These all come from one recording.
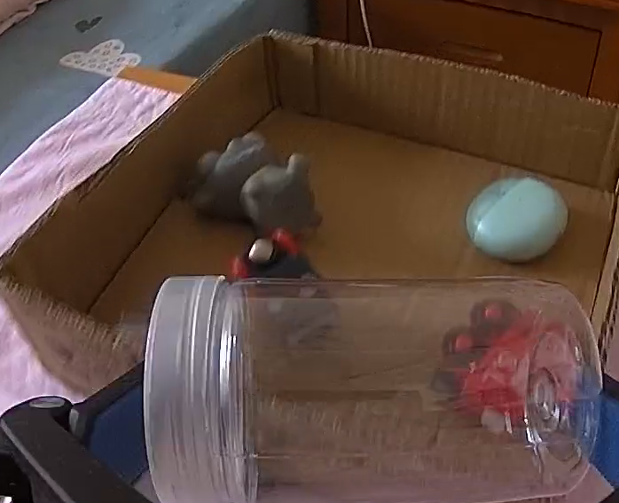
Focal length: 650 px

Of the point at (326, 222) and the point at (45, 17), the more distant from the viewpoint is the point at (45, 17).
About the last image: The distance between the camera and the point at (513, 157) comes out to 40 centimetres.
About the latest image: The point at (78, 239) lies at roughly 32 centimetres from the camera.
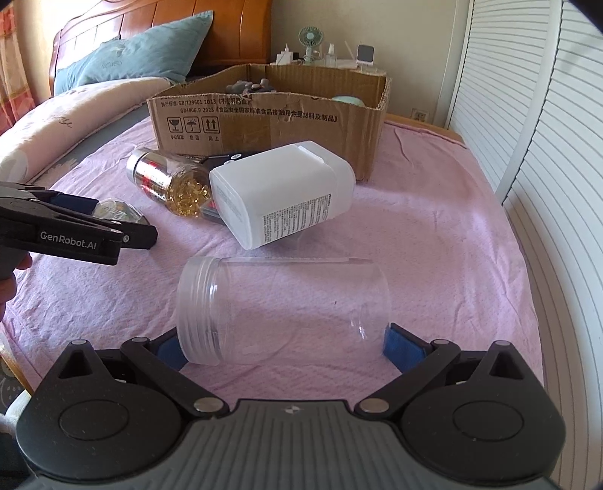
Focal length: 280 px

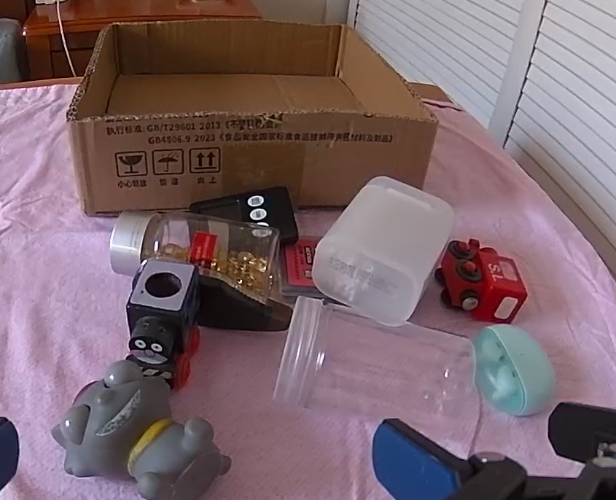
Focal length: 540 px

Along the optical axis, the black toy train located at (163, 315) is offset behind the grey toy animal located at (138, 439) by 4 centimetres.
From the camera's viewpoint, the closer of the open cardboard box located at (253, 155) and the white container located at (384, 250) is the white container.
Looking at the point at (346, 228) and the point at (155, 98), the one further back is the point at (155, 98).
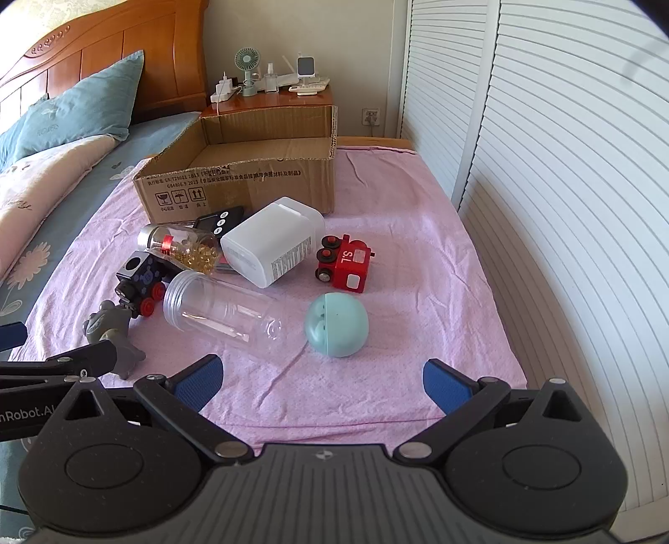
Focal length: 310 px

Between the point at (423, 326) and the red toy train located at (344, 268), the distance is 9 centimetres.
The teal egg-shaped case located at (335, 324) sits 24 centimetres from the camera.
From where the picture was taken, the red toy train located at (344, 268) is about 28 centimetres away.
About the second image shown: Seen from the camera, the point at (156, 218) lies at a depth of 22 centimetres.
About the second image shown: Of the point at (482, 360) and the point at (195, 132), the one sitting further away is the point at (195, 132).
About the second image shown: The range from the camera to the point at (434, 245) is 20 centimetres.
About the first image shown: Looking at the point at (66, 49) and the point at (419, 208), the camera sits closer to the point at (419, 208).
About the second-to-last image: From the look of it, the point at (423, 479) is 11 centimetres from the camera.
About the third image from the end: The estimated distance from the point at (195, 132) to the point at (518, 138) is 64 centimetres.
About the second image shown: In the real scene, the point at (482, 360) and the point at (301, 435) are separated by 6 centimetres, point to point.
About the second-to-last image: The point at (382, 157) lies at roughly 38 centimetres from the camera.
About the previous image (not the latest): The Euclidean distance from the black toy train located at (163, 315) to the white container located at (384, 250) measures 12 centimetres.
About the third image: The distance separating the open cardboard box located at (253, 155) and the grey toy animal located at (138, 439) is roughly 21 centimetres.
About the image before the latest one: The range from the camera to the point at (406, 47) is 116 centimetres.
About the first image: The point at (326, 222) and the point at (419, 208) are 5 centimetres apart.
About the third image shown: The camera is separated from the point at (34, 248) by 33 centimetres.
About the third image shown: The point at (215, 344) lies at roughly 29 centimetres from the camera.
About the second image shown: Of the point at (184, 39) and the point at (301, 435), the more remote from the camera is the point at (184, 39).
